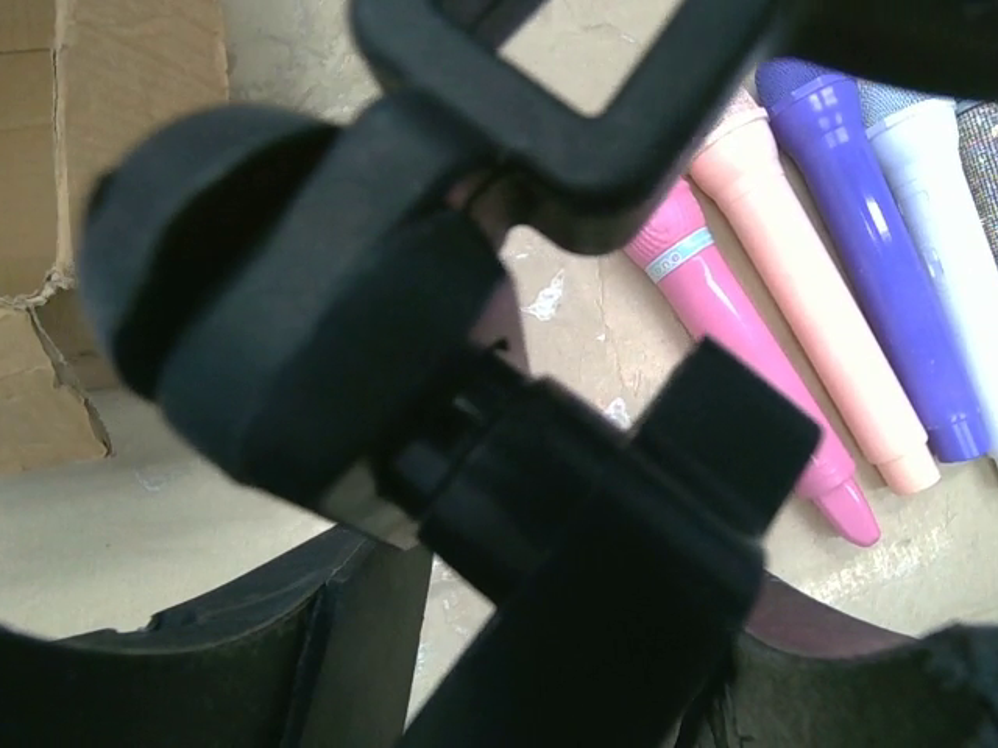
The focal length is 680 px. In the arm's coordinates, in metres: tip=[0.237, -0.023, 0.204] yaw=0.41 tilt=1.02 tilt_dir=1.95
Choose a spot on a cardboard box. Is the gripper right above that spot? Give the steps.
Cardboard box: pixel (38, 81)
Spot straight below the gripper: (530, 488)
Error right in the image ≈ -0.259 m
Error up in the image ≈ 0.210 m
Image right, in the arm's axes = (cos(yaw), sin(yaw)) = (cos(0.41), sin(0.41)) = (0.917, 0.399)
Image up, in the arm's axes = (-sin(yaw), cos(yaw)) = (-0.399, 0.917)
Move = error right × image right + error up × image up = -0.259 × (0.917, 0.399) + 0.210 × (-0.399, 0.917) = (-0.321, 0.089) m
New position = tip + move = (0.237, -0.023) + (-0.321, 0.089) = (-0.084, 0.066) m
Length of the move = √((-0.321)² + 0.089²) = 0.333 m
Lined up (within 0.02 m)? 0.333 ≥ 0.02, so no
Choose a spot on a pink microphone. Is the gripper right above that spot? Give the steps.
Pink microphone: pixel (672, 250)
Spot straight below the gripper: (530, 488)
Error right in the image ≈ 0.068 m
Error up in the image ≈ 0.117 m
Image right, in the arm's axes = (cos(yaw), sin(yaw)) = (cos(0.41), sin(0.41)) = (0.917, 0.399)
Image up, in the arm's axes = (-sin(yaw), cos(yaw)) = (-0.399, 0.917)
Move = error right × image right + error up × image up = 0.068 × (0.917, 0.399) + 0.117 × (-0.399, 0.917) = (0.016, 0.134) m
New position = tip + move = (0.237, -0.023) + (0.016, 0.134) = (0.253, 0.111) m
Length of the move = √(0.016² + 0.134²) = 0.135 m
Lined up (within 0.02 m)? 0.135 ≥ 0.02, so no
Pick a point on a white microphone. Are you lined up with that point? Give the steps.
White microphone: pixel (911, 120)
Spot straight below the gripper: (530, 488)
Error right in the image ≈ 0.192 m
Error up in the image ≈ 0.188 m
Image right, in the arm's axes = (cos(yaw), sin(yaw)) = (cos(0.41), sin(0.41)) = (0.917, 0.399)
Image up, in the arm's axes = (-sin(yaw), cos(yaw)) = (-0.399, 0.917)
Move = error right × image right + error up × image up = 0.192 × (0.917, 0.399) + 0.188 × (-0.399, 0.917) = (0.101, 0.249) m
New position = tip + move = (0.237, -0.023) + (0.101, 0.249) = (0.338, 0.226) m
Length of the move = √(0.101² + 0.249²) = 0.269 m
Lined up (within 0.02 m)? 0.269 ≥ 0.02, so no
